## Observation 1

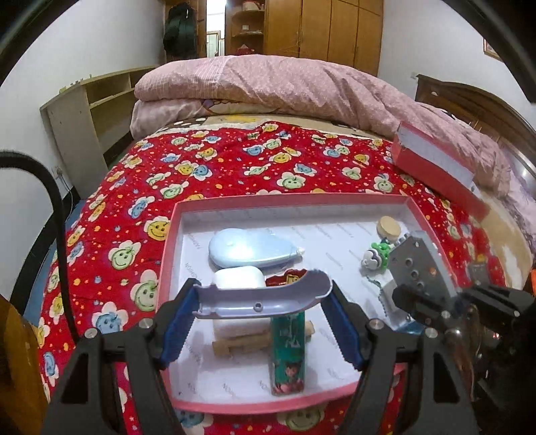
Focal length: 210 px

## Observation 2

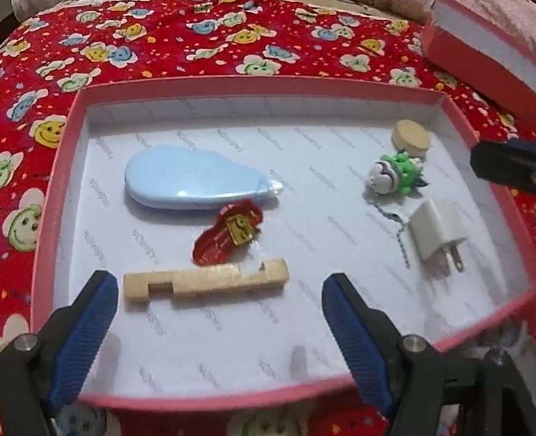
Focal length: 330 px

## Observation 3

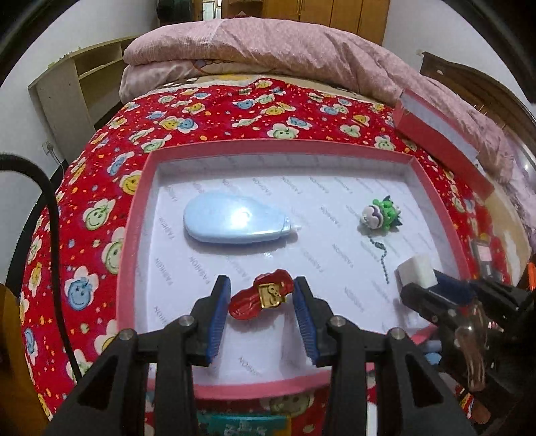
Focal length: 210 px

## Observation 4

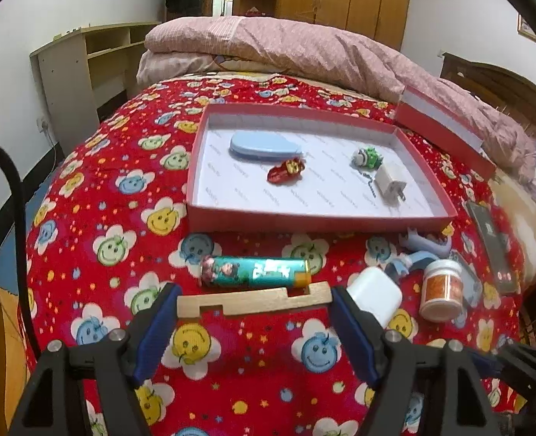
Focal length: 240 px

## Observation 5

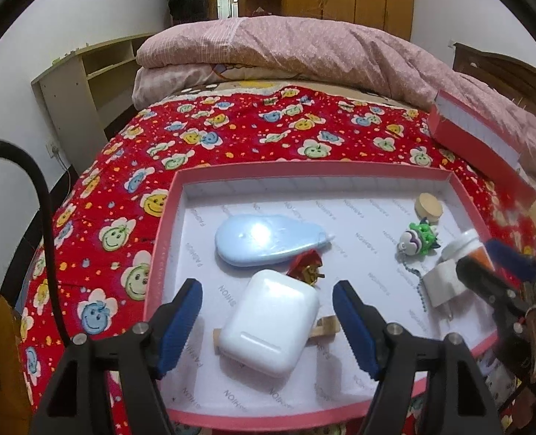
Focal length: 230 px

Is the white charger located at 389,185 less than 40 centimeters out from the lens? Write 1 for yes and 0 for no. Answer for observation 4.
1

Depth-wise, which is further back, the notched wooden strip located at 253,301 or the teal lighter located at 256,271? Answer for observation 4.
the teal lighter

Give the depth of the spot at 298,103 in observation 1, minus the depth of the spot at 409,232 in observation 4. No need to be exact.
34 centimeters

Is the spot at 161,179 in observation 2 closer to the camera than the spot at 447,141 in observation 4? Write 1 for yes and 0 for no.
1

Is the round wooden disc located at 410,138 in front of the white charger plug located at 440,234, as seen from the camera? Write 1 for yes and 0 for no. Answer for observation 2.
0

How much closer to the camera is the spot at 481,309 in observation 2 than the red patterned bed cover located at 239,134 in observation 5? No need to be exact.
11 centimeters

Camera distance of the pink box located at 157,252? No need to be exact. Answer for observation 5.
~13 centimeters

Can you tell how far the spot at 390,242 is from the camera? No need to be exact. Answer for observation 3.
~16 centimeters

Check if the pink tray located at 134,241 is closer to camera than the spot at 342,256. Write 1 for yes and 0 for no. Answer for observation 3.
1

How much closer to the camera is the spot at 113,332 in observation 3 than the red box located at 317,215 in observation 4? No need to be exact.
6 centimeters

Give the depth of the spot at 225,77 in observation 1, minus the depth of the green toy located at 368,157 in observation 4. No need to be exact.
24 centimeters

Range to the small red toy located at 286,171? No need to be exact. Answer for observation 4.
~23 centimeters

